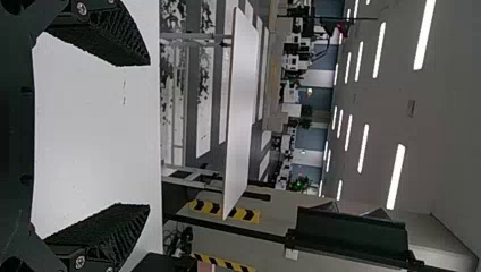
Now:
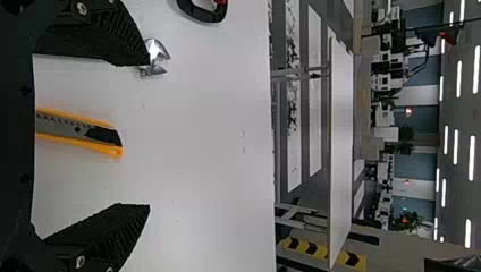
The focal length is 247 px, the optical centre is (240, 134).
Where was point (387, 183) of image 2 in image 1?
[288, 152]
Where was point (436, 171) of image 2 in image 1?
[325, 143]
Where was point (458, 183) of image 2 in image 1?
[338, 152]
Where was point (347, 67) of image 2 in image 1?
[253, 40]
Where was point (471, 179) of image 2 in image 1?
[346, 150]
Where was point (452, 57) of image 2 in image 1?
[345, 48]
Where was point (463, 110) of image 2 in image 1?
[348, 94]
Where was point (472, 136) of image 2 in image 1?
[350, 115]
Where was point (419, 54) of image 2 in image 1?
[322, 42]
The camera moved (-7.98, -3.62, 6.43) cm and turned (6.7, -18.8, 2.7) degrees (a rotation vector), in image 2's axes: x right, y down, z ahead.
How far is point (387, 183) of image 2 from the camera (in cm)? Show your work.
Same point in image 1: (288, 152)
Lens distortion: small
Without the rotation = (288, 152) rotated by (-6.7, 18.8, -2.7) degrees = (385, 181)
Parallax in x = 385 - 387 = -2 px, too small to triangulate
Depth by eye ~ 978.0 cm
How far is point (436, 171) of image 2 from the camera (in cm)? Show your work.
Same point in image 1: (325, 143)
Lens distortion: small
Without the rotation = (325, 143) rotated by (-6.7, 18.8, -2.7) degrees = (435, 170)
Parallax in x = 435 - 436 = -1 px, too small to triangulate
Depth by eye ~ 975.1 cm
